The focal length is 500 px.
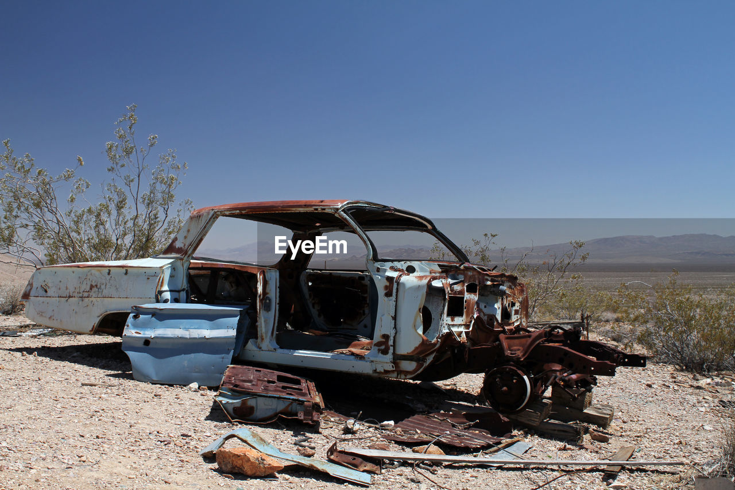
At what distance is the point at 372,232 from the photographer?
249 inches

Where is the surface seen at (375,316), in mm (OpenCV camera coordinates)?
(93, 852, 6035)

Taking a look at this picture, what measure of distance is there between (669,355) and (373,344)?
565 cm

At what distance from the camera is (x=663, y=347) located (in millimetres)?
7750

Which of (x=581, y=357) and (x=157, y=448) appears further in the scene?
(x=581, y=357)

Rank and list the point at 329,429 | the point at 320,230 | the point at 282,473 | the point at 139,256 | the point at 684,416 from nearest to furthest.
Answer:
the point at 282,473
the point at 329,429
the point at 684,416
the point at 320,230
the point at 139,256

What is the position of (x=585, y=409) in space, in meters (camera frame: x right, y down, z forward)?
(2.04, 1.53, 4.71)

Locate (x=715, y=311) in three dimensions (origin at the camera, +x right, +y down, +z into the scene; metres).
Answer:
(5.59, 1.06, 8.09)

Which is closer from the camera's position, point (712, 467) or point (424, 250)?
point (712, 467)

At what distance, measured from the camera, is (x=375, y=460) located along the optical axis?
3.47 meters

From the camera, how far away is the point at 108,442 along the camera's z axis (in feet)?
10.7

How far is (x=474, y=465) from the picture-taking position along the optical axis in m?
3.57

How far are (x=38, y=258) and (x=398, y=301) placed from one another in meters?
9.58

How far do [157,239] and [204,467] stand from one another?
9.69m

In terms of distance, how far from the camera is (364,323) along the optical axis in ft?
20.9

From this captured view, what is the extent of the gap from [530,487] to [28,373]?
182 inches

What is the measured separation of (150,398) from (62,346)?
3.25 m

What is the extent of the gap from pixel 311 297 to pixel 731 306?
7.00 metres

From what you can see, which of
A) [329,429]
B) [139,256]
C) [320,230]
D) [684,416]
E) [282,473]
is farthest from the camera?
[139,256]

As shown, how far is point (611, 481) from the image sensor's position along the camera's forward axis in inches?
134

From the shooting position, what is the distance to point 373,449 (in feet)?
11.8

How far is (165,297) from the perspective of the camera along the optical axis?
17.2 ft

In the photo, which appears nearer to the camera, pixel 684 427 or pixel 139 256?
pixel 684 427
